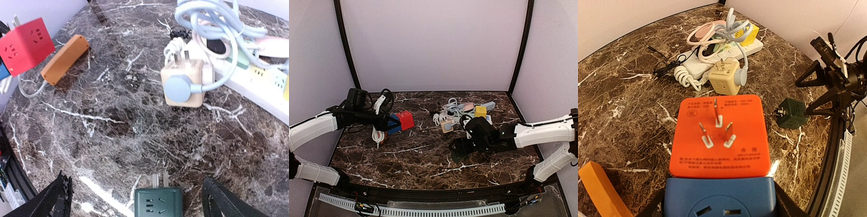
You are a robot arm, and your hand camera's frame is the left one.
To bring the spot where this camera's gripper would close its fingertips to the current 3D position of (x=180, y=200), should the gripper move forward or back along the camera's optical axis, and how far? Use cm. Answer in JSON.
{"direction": "forward", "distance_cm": 5.7}

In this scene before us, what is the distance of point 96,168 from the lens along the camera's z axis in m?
0.253

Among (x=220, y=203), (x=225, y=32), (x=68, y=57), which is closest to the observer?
(x=220, y=203)

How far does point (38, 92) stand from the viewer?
0.404 m

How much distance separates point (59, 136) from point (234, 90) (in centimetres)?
36.4

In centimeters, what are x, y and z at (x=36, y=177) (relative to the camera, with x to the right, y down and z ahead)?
(-24.3, 16.0, 28.2)

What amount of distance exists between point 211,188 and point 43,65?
0.587m

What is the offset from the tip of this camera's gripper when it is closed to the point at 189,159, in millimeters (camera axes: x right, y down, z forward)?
(74, 24, 122)

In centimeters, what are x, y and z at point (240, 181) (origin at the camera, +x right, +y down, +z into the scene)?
(14.6, 10.7, 17.7)

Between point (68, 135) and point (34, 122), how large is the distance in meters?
0.149

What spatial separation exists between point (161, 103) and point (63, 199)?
222mm

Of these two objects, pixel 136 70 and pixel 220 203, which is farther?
pixel 136 70

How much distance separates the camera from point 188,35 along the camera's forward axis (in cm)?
28.5

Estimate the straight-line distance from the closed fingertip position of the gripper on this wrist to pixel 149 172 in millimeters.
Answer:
140

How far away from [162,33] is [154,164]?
299mm

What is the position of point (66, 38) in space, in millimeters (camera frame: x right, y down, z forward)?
(-281, -268, 500)

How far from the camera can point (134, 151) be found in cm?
24.7

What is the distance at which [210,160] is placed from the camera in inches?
8.09

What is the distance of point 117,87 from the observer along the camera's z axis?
314 millimetres

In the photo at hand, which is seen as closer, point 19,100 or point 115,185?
point 115,185

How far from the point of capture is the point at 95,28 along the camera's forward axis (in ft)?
1.492

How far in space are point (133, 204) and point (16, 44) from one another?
27.7cm

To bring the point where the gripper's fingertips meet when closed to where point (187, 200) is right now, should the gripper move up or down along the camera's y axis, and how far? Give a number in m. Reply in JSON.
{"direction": "down", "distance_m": 0.081}

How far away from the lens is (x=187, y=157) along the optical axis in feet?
0.715

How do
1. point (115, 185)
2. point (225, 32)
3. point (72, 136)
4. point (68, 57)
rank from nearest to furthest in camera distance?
point (225, 32) → point (115, 185) → point (72, 136) → point (68, 57)

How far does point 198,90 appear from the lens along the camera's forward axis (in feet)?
0.584

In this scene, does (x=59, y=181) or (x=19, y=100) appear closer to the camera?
(x=59, y=181)
